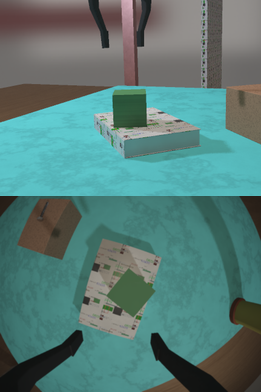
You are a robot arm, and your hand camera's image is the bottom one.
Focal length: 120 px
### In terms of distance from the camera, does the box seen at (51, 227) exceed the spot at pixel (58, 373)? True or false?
false

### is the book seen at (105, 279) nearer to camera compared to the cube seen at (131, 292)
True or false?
false

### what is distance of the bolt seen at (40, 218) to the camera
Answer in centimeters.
roughly 14.3 cm

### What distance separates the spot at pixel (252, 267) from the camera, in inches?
roughly 10.3 in

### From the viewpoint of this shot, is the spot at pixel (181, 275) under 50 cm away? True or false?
true

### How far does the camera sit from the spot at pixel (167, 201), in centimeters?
roughly 23.0 cm

